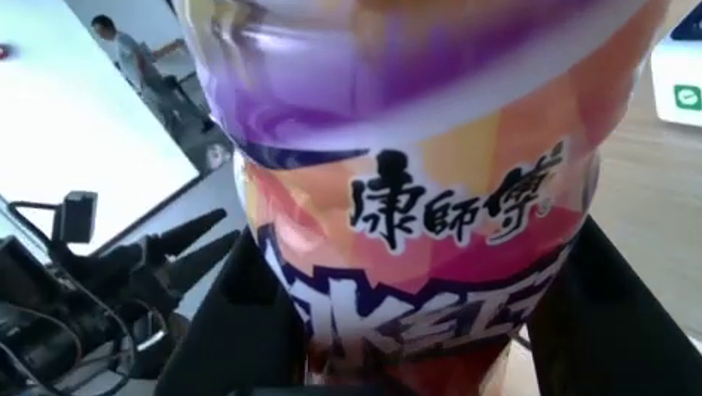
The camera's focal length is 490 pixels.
What depth does the camera see the spot at pixel [652, 270] at? A rough figure will do.
=> Around 26 centimeters.
What depth does the camera see the spot at pixel [701, 225] at? A rough figure will do.
=> Around 26 centimeters.
What depth does the camera see the spot at pixel [372, 194] at? A rough figure will do.
=> Around 6 centimeters.
What depth does the camera see the spot at pixel [638, 234] at? A rough figure will do.
=> Around 28 centimeters.
What depth does the camera see the spot at pixel [414, 225] at? A rough figure will do.
=> Around 6 centimeters.
